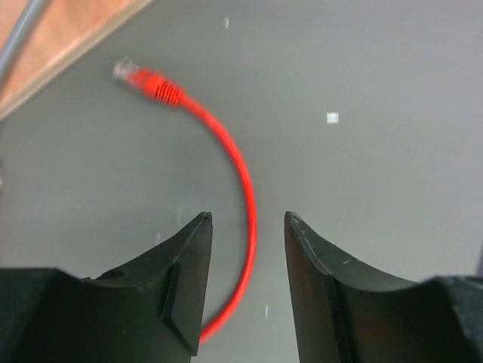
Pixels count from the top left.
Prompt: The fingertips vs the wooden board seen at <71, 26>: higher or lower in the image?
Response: The fingertips are lower in the image.

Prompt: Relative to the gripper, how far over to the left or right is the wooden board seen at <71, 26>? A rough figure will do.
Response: Looks like 10 centimetres to the left.

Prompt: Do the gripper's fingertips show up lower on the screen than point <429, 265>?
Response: No.

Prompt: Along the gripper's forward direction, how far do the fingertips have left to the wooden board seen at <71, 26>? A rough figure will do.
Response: 10 centimetres.

